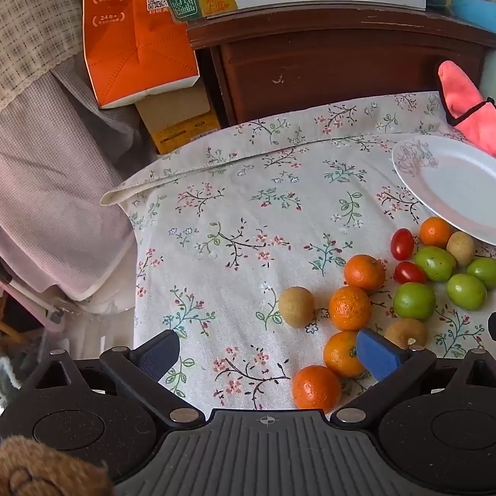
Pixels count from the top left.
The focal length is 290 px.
Operator: Which side of the red cherry tomato at column 402, row 242, right or left from the camera's view, can a gripper come in from sideways with no risk of bumping the yellowish fruit at column 297, row 302?
Robot: right
Operator: Nudge the red cherry tomato at column 402, row 242 a little leftward in the picture: are the yellowish fruit at column 297, row 302 and the red cherry tomato at column 402, row 242 then further apart or closer together?
Robot: closer together
